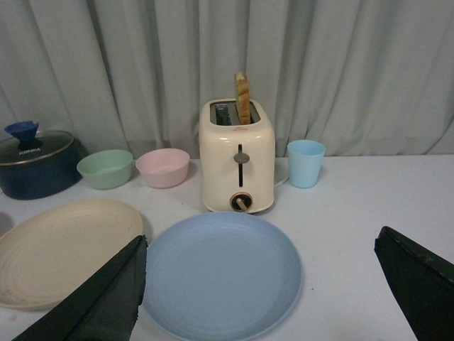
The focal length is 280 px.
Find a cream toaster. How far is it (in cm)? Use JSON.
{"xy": [237, 150], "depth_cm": 45.0}
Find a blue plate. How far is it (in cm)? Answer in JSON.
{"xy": [224, 273], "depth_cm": 40.8}
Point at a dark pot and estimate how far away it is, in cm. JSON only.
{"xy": [38, 163], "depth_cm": 56.4}
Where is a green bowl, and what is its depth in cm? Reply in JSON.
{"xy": [103, 166], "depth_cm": 67.9}
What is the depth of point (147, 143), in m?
0.702
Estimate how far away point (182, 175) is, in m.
0.624
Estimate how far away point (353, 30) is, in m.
0.544
